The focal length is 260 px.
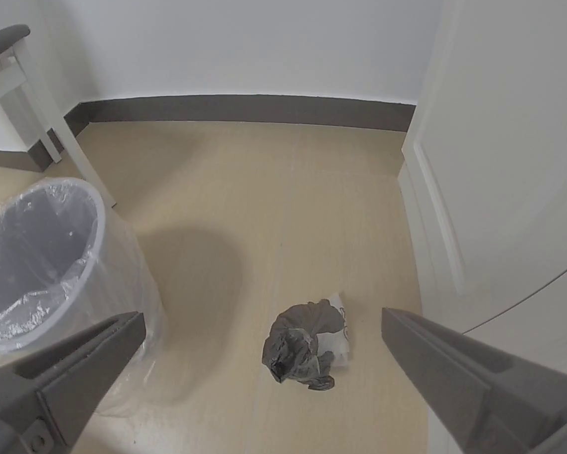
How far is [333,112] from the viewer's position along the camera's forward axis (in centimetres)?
69.0

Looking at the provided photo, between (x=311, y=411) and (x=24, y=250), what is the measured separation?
0.467 meters

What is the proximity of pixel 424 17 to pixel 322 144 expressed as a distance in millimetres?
418

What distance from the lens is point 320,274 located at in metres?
0.471

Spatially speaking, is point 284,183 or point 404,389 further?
point 284,183

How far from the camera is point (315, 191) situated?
1.916 feet

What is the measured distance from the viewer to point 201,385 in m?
0.359

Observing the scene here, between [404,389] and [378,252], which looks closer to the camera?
[404,389]

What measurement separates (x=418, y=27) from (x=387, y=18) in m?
0.081

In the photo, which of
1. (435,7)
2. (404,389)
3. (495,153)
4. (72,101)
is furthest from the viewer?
(72,101)

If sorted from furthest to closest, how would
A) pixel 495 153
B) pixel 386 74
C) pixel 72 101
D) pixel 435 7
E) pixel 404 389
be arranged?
pixel 72 101 > pixel 386 74 > pixel 435 7 > pixel 404 389 > pixel 495 153

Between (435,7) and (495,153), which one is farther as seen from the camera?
(435,7)

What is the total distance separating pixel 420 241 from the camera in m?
0.454

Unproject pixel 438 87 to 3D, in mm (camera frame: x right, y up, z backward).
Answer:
(260, 216, -350)

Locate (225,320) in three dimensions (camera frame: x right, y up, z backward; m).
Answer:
(-0.095, -0.159, -0.421)

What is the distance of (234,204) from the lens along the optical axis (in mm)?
561

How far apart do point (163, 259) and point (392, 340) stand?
18.70 inches

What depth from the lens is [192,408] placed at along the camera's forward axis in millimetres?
338

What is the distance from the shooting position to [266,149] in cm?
66.9

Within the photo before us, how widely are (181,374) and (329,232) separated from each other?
36.8cm

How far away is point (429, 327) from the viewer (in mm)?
79

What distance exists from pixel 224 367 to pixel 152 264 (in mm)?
241

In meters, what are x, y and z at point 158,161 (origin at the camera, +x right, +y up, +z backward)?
(-0.346, 0.173, -0.645)
